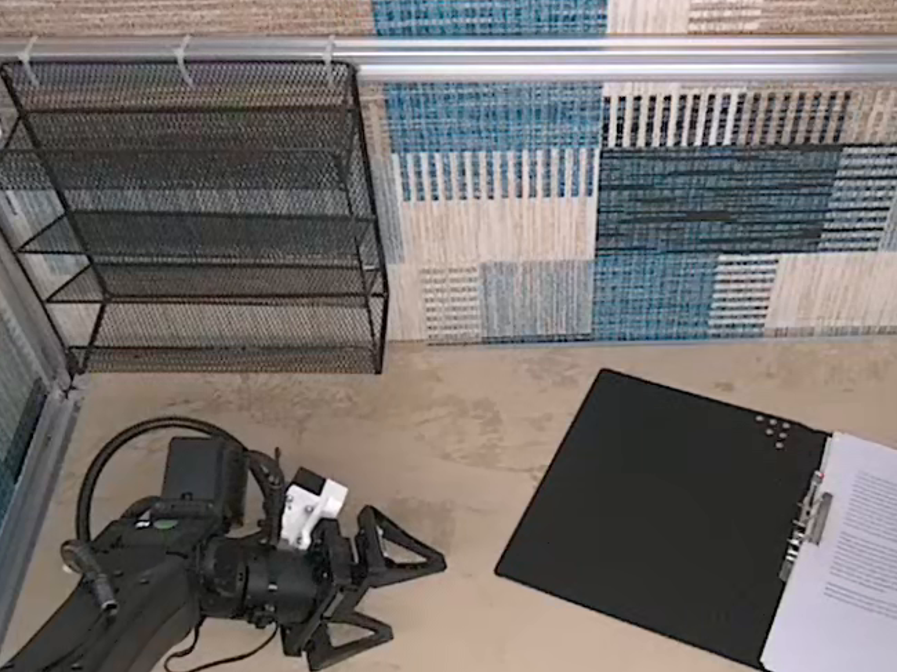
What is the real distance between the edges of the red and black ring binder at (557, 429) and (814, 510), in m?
0.286
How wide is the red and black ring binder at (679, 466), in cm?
19.6
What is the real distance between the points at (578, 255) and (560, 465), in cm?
24.2
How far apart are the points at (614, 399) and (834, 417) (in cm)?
24.4
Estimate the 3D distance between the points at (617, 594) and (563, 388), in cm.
28.4
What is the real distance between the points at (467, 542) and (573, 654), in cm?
16.1
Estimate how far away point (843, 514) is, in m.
1.072
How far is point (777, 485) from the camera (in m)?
1.113
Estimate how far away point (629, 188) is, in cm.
111.3
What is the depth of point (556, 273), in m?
1.198
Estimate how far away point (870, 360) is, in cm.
122.6
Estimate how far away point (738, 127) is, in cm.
106.5
